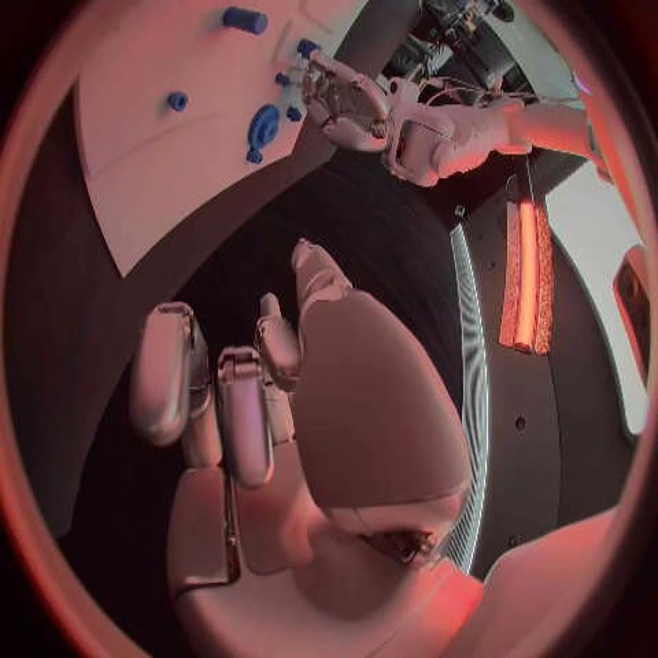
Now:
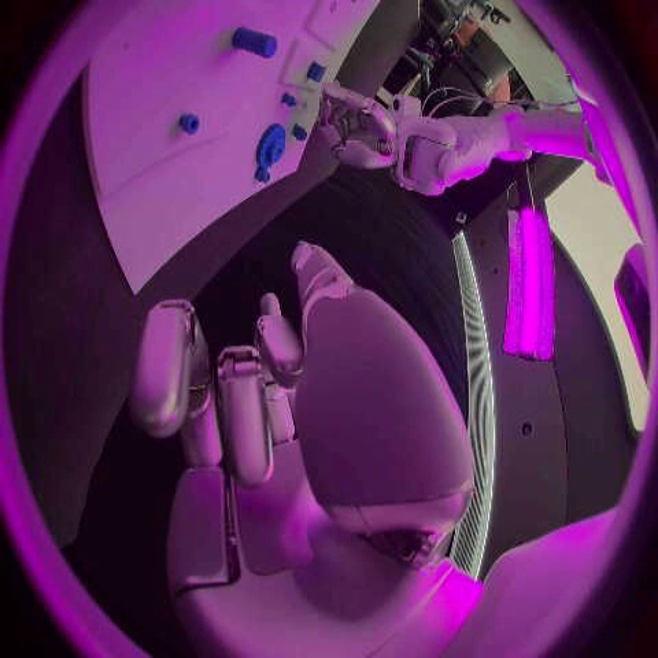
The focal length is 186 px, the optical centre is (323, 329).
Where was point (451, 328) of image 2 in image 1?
[447, 320]
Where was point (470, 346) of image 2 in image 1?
[466, 338]
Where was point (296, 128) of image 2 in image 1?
[291, 109]
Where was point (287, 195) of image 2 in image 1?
[281, 179]
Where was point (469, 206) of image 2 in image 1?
[468, 199]
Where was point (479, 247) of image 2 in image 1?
[477, 241]
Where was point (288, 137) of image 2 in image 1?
[282, 119]
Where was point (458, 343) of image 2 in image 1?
[454, 335]
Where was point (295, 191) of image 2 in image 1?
[290, 176]
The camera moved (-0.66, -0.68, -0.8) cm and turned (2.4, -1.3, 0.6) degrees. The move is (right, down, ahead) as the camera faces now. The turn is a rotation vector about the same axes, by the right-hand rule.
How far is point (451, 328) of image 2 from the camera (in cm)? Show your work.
In image 1: (447, 320)
Lens distortion: too large to triangulate
Estimated depth ≈ 140.7 cm
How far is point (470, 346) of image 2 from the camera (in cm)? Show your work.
In image 1: (466, 338)
Lens distortion: too large to triangulate
Estimated depth ≈ 137.3 cm
